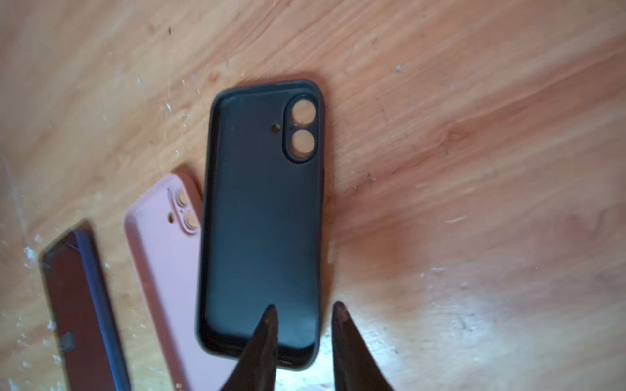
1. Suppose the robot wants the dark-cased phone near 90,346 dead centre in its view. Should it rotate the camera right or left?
left
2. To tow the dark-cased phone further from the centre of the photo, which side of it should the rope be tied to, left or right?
left
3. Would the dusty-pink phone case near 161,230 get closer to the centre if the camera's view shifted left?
yes
